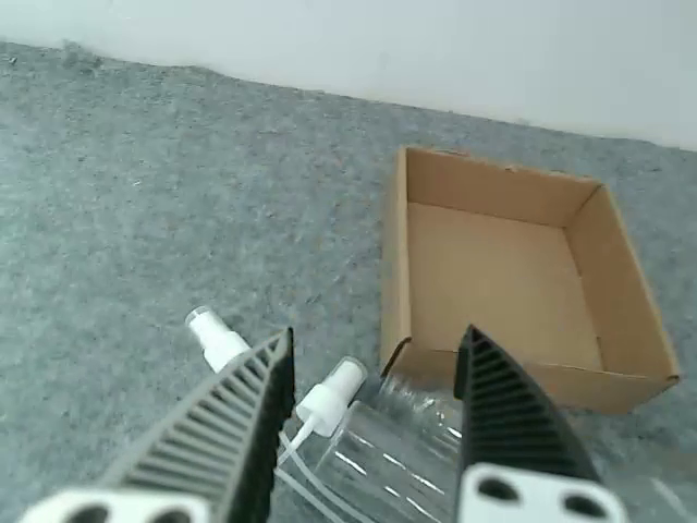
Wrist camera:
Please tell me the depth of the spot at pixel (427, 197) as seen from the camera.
Approx. 421 millimetres.

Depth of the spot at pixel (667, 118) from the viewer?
Approx. 524 millimetres.

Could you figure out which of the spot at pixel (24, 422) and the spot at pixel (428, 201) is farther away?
The spot at pixel (428, 201).

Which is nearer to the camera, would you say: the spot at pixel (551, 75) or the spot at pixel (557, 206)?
The spot at pixel (557, 206).

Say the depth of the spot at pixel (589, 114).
Approx. 534 millimetres.

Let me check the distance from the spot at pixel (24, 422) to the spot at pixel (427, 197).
Approx. 325 millimetres.

